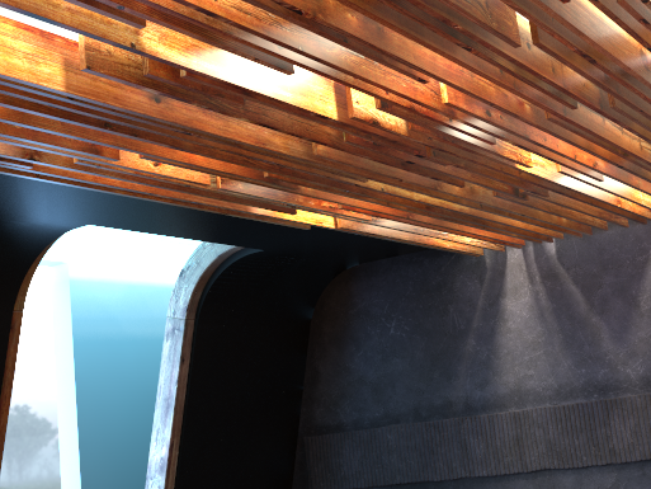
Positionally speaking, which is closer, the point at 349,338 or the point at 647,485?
the point at 647,485

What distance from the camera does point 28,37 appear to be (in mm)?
3649

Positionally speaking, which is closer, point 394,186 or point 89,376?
point 394,186

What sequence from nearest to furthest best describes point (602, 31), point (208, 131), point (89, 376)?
point (602, 31)
point (208, 131)
point (89, 376)

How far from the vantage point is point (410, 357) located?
8.98m

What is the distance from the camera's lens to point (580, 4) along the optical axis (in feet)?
12.5

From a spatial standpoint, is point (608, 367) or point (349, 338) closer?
point (608, 367)

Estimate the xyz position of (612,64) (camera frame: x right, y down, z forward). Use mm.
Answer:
(1123, -704, 4296)

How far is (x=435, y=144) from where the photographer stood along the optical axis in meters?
5.09

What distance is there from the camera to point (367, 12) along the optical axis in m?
3.32

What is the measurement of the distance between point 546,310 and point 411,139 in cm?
385

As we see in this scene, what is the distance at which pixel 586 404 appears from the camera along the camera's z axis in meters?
8.17

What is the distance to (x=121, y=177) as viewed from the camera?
16.4 feet

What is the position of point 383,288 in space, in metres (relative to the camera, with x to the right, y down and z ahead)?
(0.48, 0.36, 9.16)

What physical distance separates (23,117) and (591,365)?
5.31m

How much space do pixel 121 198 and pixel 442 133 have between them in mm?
1914

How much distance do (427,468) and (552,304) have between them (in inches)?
64.0

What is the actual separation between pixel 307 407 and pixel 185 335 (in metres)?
1.71

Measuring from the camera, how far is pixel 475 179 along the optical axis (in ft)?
19.5

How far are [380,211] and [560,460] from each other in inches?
113

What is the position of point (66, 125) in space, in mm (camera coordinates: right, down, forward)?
(-989, -457, 4241)

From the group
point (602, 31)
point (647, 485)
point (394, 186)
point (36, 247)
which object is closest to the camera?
point (602, 31)

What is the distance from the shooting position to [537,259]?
848 cm
